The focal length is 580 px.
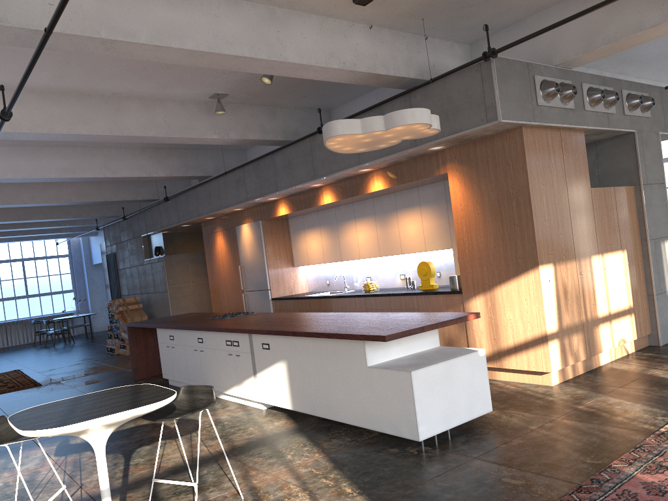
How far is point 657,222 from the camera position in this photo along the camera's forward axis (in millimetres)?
7418

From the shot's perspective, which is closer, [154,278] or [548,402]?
[548,402]

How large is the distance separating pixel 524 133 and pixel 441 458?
11.1 feet

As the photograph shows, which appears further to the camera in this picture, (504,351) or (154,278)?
(154,278)

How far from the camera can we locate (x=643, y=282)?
7284 millimetres

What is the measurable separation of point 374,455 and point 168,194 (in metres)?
10.4

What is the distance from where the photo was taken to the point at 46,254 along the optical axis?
2105cm

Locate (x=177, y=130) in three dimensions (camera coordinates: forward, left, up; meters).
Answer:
(7.68, 2.41, 1.77)

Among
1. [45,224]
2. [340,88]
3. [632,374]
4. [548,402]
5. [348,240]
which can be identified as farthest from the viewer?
[45,224]

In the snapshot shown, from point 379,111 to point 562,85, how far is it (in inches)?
80.7

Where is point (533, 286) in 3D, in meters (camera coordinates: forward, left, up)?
(6.00, -1.82, -0.24)

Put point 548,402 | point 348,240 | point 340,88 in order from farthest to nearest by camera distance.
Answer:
1. point 348,240
2. point 340,88
3. point 548,402

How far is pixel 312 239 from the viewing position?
33.0 ft

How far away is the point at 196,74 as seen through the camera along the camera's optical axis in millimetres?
6831

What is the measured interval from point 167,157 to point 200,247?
343cm

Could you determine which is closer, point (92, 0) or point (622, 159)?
point (92, 0)

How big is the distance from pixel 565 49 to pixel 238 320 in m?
4.99

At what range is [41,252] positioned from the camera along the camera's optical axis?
20952 mm

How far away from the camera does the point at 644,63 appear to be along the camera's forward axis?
8.83 meters

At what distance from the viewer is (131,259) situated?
14585mm

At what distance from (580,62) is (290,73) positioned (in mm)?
3098

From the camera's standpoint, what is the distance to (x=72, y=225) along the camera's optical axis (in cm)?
1642

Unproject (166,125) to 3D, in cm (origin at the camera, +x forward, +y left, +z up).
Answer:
(759, 253, 181)
